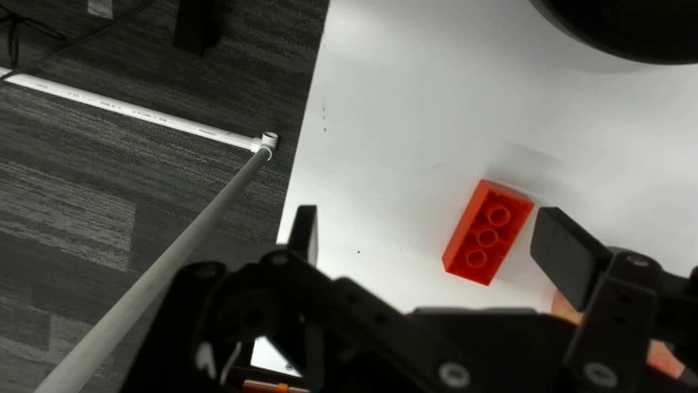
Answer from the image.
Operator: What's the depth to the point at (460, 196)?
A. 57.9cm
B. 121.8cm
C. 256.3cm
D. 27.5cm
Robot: D
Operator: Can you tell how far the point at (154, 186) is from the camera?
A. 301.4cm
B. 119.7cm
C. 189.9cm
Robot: B
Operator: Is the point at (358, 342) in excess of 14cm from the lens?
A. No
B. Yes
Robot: A
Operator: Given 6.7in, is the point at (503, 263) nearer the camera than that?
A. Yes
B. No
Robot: B
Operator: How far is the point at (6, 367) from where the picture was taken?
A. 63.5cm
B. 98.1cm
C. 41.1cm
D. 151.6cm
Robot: D
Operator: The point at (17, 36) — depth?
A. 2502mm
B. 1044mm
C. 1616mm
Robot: B
